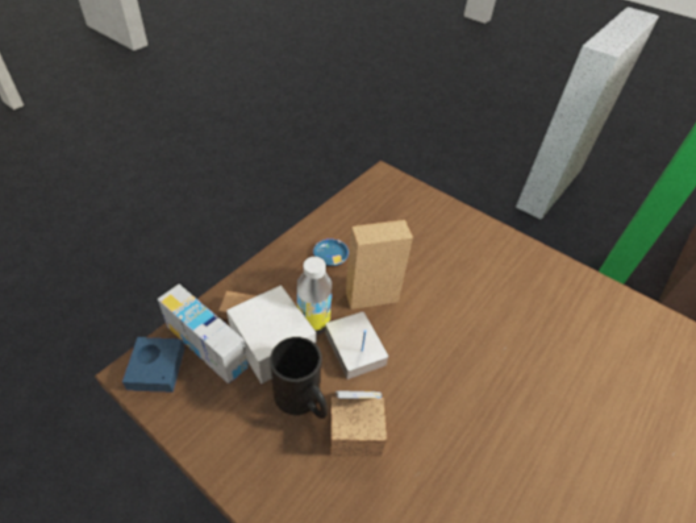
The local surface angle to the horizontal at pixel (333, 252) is 1°.
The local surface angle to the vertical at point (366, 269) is 0°.
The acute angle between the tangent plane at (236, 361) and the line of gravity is 0°.
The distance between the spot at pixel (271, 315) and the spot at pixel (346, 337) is 12.2 cm.
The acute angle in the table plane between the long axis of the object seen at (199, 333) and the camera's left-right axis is 40°.
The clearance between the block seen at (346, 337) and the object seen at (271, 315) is 3.1 cm.
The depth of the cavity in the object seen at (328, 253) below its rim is 0.8 cm.
